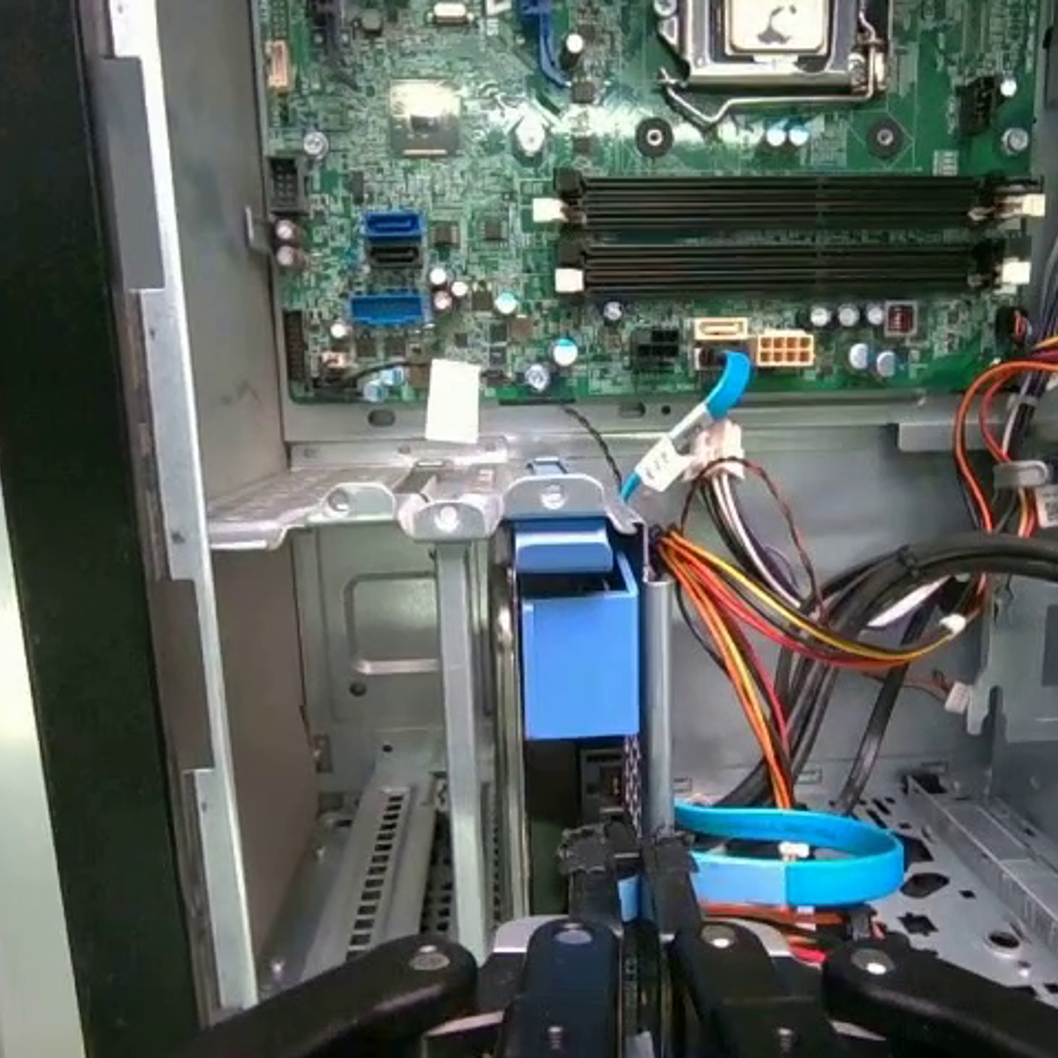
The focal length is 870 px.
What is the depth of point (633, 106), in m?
0.276
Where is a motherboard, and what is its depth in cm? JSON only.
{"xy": [585, 199], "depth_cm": 27.2}
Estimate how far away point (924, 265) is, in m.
0.287
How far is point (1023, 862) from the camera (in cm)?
28.3
